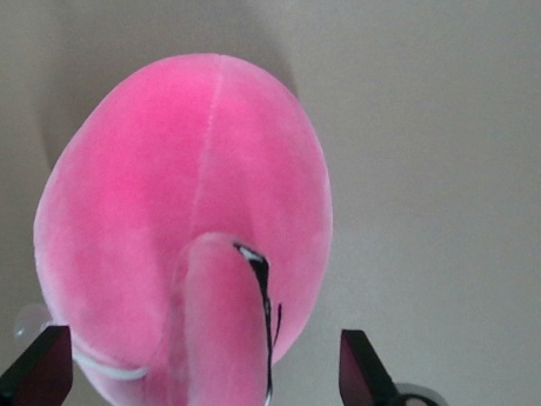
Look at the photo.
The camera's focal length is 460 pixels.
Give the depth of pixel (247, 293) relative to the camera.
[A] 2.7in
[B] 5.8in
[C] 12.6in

B

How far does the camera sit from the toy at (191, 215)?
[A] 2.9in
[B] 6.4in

B

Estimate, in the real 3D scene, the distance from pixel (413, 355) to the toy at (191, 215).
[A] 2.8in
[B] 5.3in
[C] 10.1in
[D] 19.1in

C

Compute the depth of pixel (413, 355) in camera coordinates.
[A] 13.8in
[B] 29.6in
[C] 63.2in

A

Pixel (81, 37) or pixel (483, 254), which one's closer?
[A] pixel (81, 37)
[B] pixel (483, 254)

A

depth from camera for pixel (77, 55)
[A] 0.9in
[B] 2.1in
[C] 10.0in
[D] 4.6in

C

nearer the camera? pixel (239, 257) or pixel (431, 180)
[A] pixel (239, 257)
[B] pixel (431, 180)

A

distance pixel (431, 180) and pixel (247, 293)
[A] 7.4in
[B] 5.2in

A

